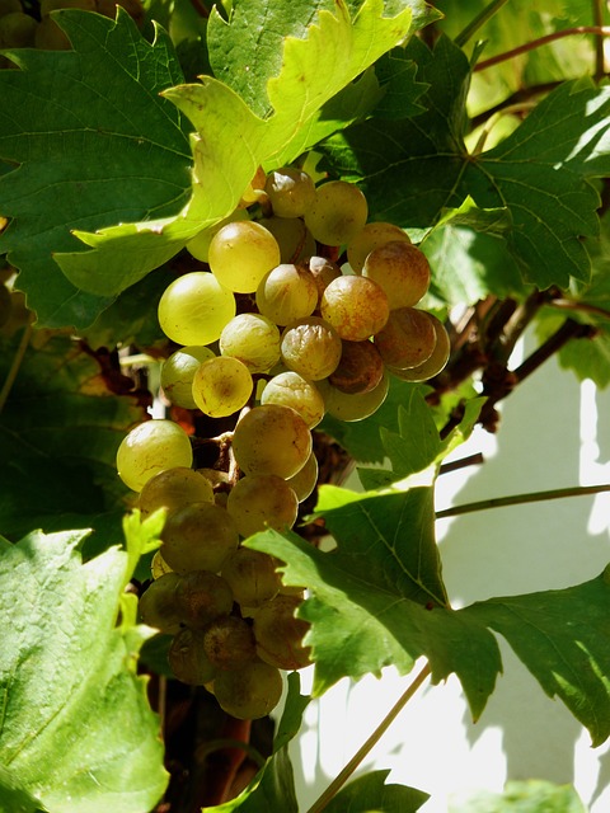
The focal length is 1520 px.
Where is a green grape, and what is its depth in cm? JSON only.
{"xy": [272, 441], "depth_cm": 33.0}
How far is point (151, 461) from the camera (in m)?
0.347
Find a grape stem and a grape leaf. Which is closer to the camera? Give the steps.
Grape stem: at (370, 742), depth ≈ 38.2 cm
Grape leaf: at (381, 595), depth ≈ 34.4 cm
Compare the depths: 34.4 < 38.2
Closer to the camera: grape leaf
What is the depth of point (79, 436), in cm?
49.3
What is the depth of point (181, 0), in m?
0.485
